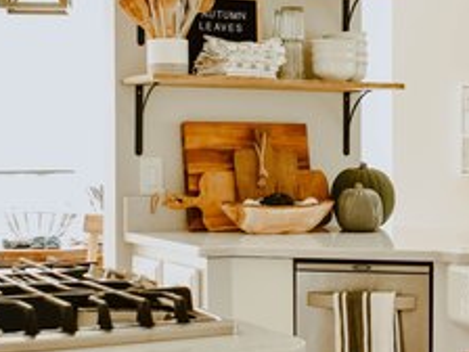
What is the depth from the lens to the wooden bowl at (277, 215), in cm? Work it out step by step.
Opposite edges: (223, 213), (332, 210)
Real size parallel to the image plane ≈ 33.3 cm
Size in pixels = √((332 - 223)² + (213 - 210)²) = 109 px
Focal length ≈ 1110 px
Distance = focal length · real size / size in pixels = 1110 · 33.3 / 109 = 339.1 cm
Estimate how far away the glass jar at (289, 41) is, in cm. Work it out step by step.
Opposite edges: (289, 5), (294, 80)
Real size parallel to the image plane ≈ 24.6 cm
Size in pixels = √((294 - 289)² + (80 - 5)²) = 75 px
Distance = focal length · real size / size in pixels = 1110 · 24.6 / 75 = 364.1 cm
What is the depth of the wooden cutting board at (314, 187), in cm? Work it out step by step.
Opposite edges: (295, 186), (329, 186)
Real size parallel to the image plane ≈ 11.6 cm
Size in pixels = 329 - 295 = 34 px
Distance = focal length · real size / size in pixels = 1110 · 11.6 / 34 = 378.7 cm
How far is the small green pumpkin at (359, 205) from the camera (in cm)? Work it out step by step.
Opposite edges: (358, 183), (358, 233)
Real size parallel to the image plane ≈ 15.9 cm
Size in pixels = 233 - 183 = 50 px
Distance = focal length · real size / size in pixels = 1110 · 15.9 / 50 = 353.0 cm
